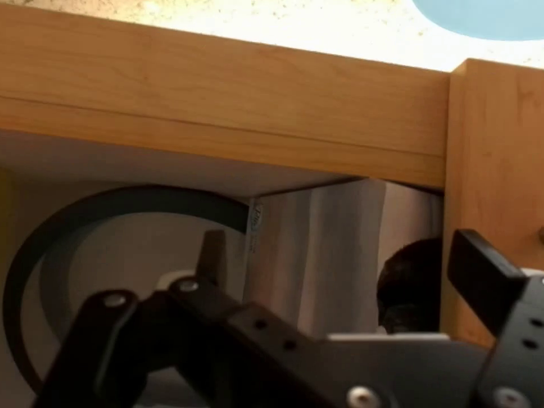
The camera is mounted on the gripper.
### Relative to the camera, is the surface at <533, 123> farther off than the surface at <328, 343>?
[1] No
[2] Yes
2

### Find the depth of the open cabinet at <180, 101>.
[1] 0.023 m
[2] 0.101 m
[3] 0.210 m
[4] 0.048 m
3

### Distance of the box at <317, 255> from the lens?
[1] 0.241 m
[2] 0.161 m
1

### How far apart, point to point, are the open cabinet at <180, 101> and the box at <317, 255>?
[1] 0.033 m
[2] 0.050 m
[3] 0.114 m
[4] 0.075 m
3

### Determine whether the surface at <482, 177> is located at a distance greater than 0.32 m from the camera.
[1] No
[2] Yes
1

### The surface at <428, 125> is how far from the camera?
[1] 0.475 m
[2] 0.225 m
2

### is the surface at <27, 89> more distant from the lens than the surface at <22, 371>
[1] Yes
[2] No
2

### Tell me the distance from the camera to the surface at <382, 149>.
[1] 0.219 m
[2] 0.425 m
1

